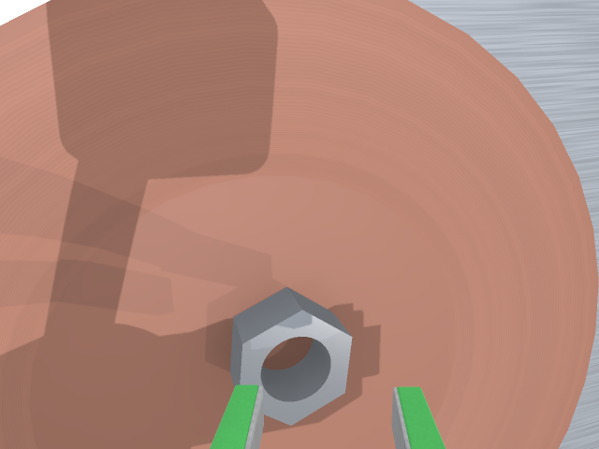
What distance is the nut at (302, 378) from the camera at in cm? 14.7
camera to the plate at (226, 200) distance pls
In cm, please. 13.4
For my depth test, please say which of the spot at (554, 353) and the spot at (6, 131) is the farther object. spot at (554, 353)
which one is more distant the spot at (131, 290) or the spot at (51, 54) spot at (131, 290)
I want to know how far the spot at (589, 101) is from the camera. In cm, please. 16.5
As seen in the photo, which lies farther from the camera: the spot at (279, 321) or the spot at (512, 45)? spot at (512, 45)
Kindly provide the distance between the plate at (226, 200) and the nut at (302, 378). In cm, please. 6.0
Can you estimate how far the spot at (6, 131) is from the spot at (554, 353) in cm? 18.5
